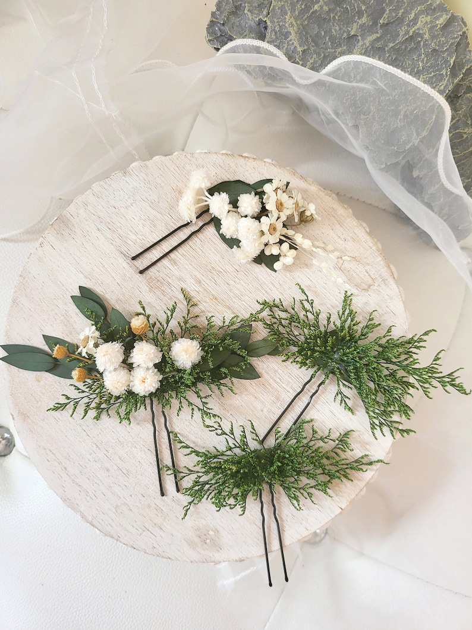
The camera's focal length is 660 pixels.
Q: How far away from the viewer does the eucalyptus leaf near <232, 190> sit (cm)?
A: Approximately 34.3 cm
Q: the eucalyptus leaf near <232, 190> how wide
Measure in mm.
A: Approximately 13 mm
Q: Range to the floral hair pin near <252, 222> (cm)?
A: Approximately 33.1 cm
